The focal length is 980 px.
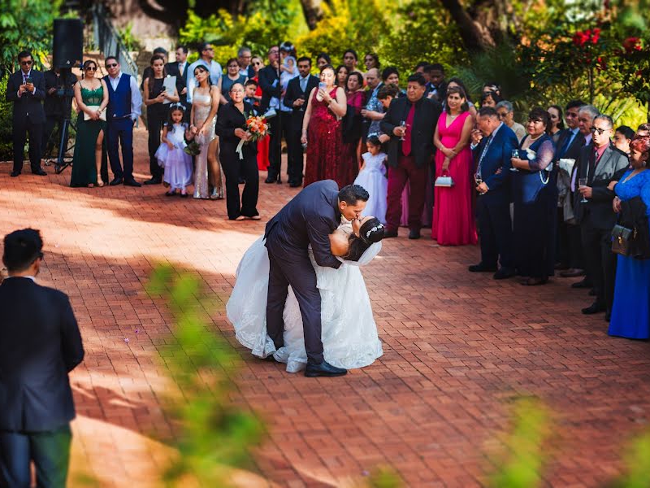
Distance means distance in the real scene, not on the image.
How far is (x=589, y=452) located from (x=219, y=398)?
173 inches

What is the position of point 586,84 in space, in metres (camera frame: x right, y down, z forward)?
(4.38, -2.68, 16.44)

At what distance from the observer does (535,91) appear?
1599 centimetres

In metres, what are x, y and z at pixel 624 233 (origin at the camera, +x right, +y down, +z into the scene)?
(2.55, -0.09, 8.34)

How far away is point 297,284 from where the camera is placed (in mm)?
7206

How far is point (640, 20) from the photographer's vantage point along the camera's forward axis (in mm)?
3091

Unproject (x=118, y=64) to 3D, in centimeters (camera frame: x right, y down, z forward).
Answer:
(-331, -287, 1567)

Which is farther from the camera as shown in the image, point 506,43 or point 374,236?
point 506,43

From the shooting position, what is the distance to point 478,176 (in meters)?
10.8

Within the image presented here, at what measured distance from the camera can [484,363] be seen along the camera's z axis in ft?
25.5

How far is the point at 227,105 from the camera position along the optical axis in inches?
529

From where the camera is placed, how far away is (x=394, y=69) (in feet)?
46.9

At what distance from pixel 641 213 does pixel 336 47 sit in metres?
16.6

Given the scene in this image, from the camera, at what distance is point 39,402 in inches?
170

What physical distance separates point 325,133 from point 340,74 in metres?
1.35

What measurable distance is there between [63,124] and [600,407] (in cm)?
1238

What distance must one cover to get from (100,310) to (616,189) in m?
4.74

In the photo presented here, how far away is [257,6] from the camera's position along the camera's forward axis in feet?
101

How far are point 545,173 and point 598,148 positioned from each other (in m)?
0.93

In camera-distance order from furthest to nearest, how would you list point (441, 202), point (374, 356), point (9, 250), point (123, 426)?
point (441, 202), point (374, 356), point (123, 426), point (9, 250)

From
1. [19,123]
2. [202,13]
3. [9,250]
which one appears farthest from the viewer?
[202,13]

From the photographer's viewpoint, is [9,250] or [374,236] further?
[374,236]

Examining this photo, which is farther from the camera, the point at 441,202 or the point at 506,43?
the point at 506,43
